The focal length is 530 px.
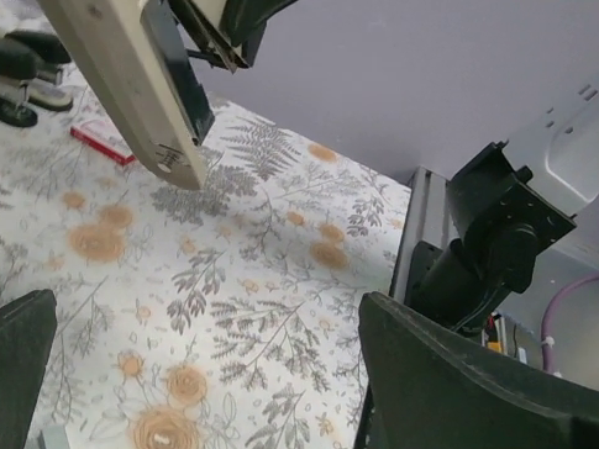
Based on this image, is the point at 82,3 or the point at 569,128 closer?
the point at 82,3

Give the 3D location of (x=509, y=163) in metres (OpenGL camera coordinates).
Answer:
(0.156, 0.046, -0.431)

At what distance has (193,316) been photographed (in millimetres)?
385

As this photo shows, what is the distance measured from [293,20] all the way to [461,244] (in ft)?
1.352

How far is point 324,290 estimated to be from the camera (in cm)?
47.3

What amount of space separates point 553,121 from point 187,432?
1.096ft

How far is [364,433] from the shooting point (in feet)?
1.201

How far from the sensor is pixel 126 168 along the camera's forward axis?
50.1 cm

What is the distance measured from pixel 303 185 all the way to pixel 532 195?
26.3 centimetres

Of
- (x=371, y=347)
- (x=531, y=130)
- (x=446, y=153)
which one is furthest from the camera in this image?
(x=446, y=153)

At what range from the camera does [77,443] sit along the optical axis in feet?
0.900

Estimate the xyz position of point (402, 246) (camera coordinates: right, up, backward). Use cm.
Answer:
(10.7, -2.4, -59.2)

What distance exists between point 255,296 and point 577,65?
515 millimetres

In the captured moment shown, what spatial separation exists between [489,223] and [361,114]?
15.10 inches

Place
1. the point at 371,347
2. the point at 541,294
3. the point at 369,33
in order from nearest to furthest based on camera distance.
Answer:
the point at 371,347, the point at 541,294, the point at 369,33

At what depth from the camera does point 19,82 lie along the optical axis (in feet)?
1.546

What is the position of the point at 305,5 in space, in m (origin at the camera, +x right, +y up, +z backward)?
(0.006, 0.289, -0.713)

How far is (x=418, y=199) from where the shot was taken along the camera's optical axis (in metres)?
0.698

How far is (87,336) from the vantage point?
1.086 feet

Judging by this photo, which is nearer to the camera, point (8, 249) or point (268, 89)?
point (8, 249)

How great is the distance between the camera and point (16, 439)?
112mm

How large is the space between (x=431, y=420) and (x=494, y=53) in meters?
0.684

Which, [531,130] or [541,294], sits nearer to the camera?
[531,130]
